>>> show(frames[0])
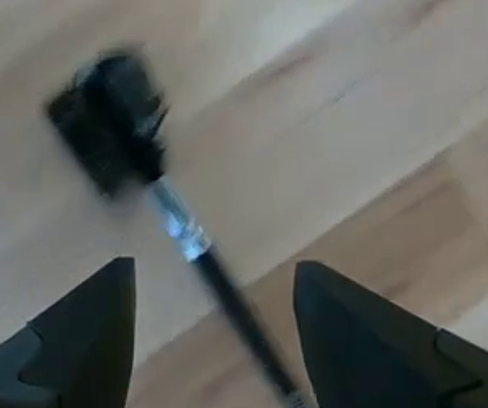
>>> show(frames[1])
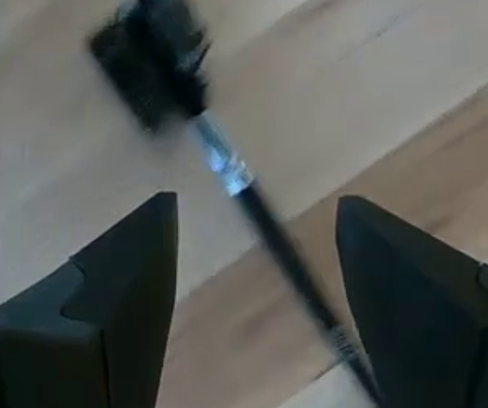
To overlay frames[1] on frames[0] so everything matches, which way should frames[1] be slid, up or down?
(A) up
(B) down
(B)
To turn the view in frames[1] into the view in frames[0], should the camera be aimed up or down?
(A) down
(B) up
(B)
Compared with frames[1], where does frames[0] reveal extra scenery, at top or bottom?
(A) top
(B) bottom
(A)
